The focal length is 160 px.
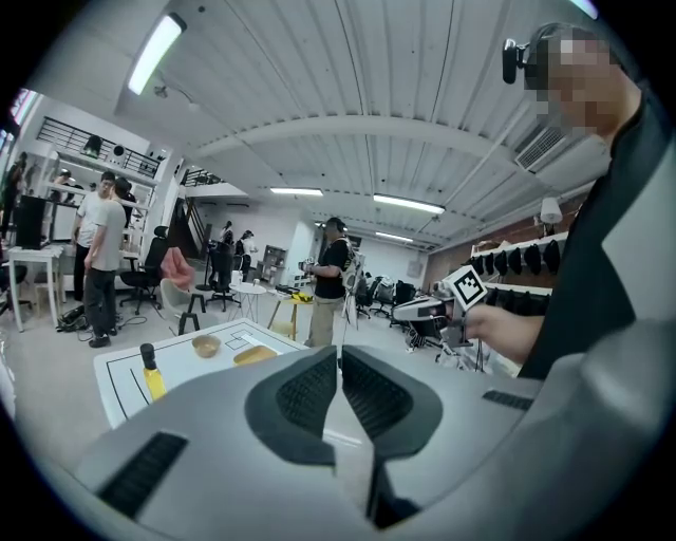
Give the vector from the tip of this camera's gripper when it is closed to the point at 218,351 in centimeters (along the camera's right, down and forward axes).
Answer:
(-51.4, 29.2, 42.0)

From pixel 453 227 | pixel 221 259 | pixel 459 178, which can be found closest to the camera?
pixel 459 178

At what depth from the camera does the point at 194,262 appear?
392.1 centimetres

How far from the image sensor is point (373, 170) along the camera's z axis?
2.411m

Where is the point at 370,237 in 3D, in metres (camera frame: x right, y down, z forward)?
(0.982, -1.013, 4.961)

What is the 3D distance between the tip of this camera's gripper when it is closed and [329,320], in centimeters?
167.1

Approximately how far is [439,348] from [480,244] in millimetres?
2218

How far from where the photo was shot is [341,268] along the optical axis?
59.30 inches

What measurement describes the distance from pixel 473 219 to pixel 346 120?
10.874 ft

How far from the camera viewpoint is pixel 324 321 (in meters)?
1.680

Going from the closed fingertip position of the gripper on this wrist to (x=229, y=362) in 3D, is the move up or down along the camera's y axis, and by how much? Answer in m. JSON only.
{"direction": "down", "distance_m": 0.312}

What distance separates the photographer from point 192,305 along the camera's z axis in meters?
1.259

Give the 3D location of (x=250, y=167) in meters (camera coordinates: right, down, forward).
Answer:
(-1.915, -2.207, 2.863)

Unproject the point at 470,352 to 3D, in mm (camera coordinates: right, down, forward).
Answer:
(1505, 958, 1403)

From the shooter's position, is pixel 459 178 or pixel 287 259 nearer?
pixel 459 178

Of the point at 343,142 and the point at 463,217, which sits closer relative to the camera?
the point at 343,142

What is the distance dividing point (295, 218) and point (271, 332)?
14.252 feet

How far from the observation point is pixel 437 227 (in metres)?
3.981

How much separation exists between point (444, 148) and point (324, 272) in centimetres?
207.1

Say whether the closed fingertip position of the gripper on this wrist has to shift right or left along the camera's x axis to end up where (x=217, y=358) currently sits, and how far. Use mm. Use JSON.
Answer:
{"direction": "left", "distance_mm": 489}

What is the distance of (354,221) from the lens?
4990mm

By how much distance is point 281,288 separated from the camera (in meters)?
1.895

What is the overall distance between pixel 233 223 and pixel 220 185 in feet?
4.700

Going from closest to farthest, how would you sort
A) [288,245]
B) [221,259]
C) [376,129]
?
[376,129]
[221,259]
[288,245]

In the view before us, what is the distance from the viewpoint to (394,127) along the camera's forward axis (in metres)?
1.279

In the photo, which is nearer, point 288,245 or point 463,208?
point 463,208

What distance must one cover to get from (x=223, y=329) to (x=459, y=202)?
3795mm
